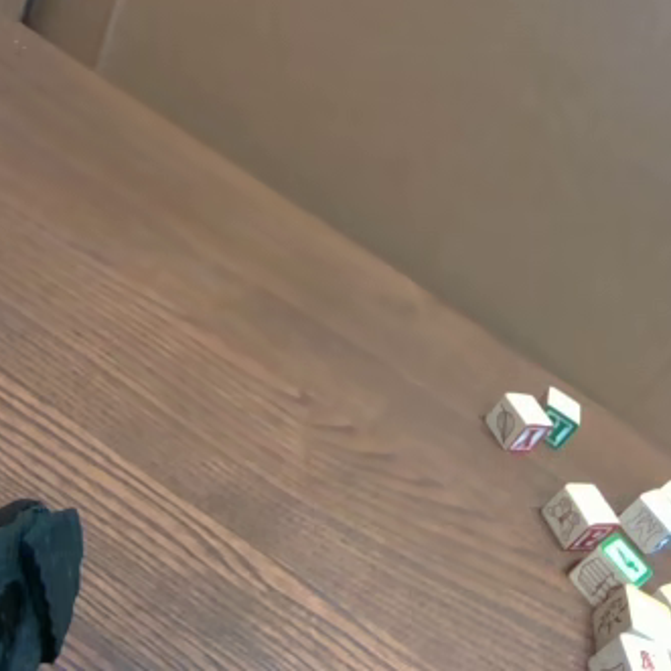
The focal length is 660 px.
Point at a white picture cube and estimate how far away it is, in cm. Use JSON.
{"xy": [522, 426], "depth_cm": 46.9}
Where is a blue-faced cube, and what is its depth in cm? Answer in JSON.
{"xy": [562, 406], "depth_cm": 50.6}
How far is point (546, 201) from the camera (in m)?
0.59
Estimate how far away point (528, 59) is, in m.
0.56
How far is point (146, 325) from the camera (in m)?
0.38
